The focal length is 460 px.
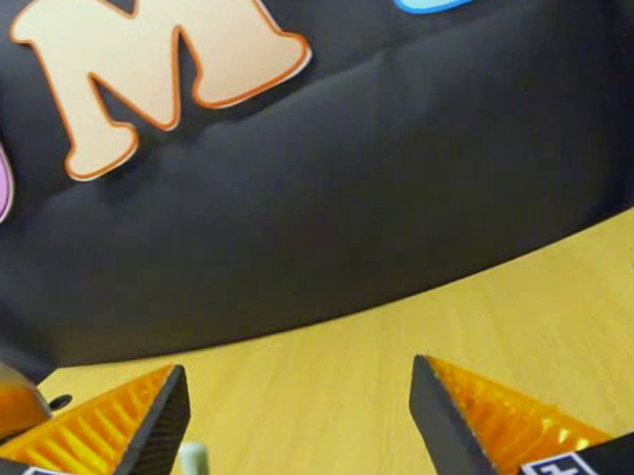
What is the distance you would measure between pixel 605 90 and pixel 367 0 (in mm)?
295

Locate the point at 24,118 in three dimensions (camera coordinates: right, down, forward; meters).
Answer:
(-0.410, -0.176, 0.507)

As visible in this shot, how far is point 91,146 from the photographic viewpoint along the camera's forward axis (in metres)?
0.515

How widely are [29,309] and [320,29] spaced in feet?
2.099

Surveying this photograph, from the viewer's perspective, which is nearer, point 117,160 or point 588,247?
point 588,247

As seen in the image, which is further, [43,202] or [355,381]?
[43,202]

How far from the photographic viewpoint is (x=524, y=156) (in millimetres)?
443

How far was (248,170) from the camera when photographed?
0.498 meters

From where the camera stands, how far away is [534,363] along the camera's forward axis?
0.298m

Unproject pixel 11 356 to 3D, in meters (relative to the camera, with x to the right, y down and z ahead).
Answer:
(-0.552, 0.272, 0.661)

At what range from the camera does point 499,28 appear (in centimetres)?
40.1

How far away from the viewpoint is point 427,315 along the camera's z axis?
0.442 m

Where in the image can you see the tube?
(13,374)

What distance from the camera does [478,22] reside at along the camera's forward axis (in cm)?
40.3

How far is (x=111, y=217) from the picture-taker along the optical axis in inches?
21.48

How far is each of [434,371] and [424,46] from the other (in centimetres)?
40.6

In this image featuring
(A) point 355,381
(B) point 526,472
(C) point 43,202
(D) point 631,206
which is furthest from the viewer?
(C) point 43,202

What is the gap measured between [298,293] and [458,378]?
0.419 metres
